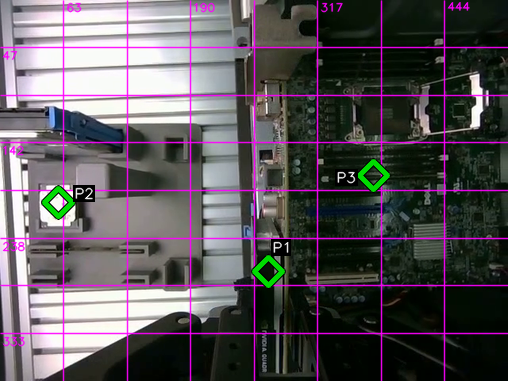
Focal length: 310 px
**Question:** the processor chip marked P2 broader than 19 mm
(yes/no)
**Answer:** yes

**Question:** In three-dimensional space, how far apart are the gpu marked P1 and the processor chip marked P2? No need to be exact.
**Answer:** roughly 341 mm

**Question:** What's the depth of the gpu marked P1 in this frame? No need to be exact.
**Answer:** roughly 139 mm

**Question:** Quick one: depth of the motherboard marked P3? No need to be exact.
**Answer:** roughly 380 mm

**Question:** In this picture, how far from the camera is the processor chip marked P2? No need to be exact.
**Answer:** roughly 376 mm

